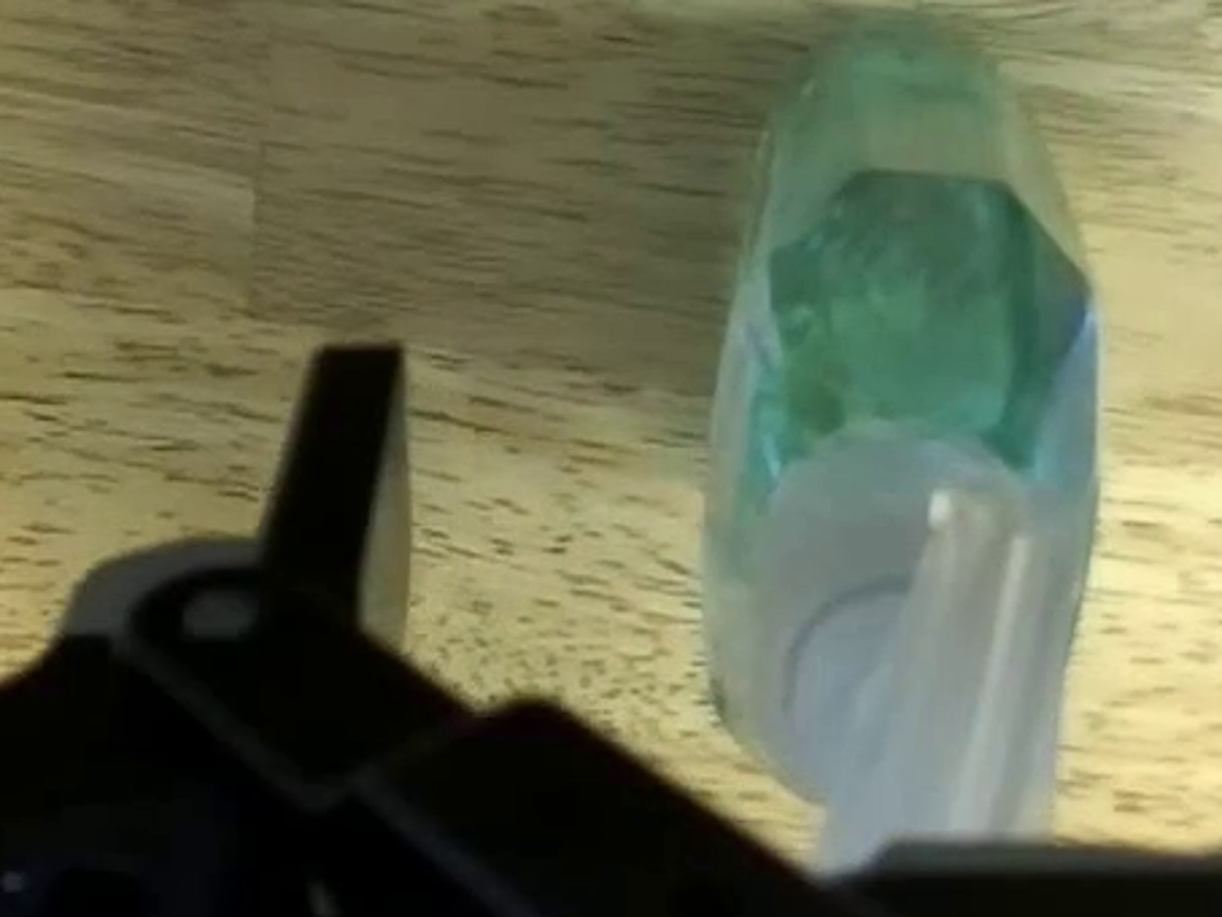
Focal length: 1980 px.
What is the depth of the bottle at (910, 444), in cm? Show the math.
Actual span ≈ 3.7 cm
Edges: (711, 432), (1098, 456)
Span in pixels = √((1098 − 711)² + (456 − 432)²) = 388 px
Distance from the camera = focal length × actual span ÷ span in pixels = 1980 × 3.7 ÷ 388 = 18.9 cm
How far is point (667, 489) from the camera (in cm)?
31.7
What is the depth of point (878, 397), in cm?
18.0
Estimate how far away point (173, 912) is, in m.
0.116
